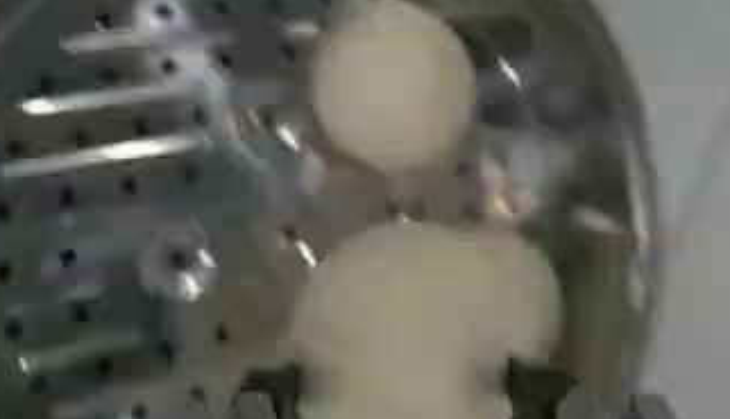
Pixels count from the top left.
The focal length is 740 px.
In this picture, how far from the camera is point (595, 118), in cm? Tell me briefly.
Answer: The depth is 33.0 centimeters.
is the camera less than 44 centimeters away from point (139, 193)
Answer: Yes.
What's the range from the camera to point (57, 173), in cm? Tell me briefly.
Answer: It's about 29.1 centimeters away.
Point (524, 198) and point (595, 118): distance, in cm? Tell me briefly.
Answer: 6.0 centimeters
